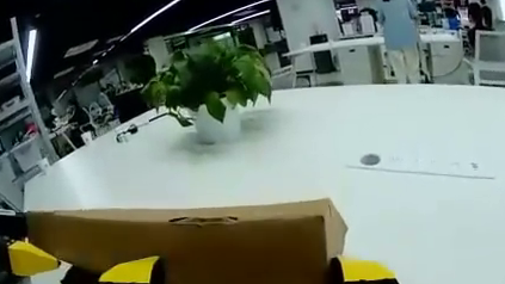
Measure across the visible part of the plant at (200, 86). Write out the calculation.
True size ≈ 34.5 cm
Endpoints: (146, 100), (267, 69)
Size in pixels = √((267 - 146)² + (100 - 69)²) = 125 px
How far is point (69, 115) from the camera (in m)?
4.41
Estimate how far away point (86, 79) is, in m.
4.74
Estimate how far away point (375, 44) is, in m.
2.56
